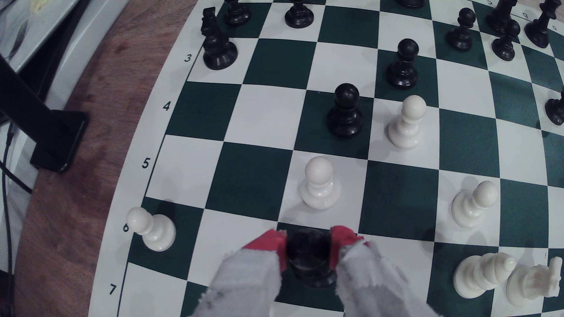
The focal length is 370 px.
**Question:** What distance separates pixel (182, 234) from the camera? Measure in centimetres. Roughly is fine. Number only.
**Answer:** 17

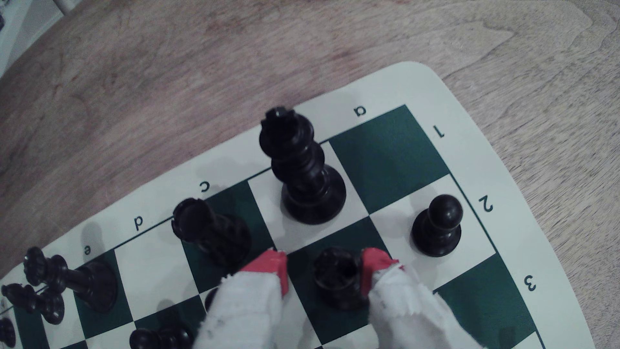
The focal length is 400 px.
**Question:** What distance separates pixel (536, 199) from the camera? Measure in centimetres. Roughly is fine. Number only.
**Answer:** 14

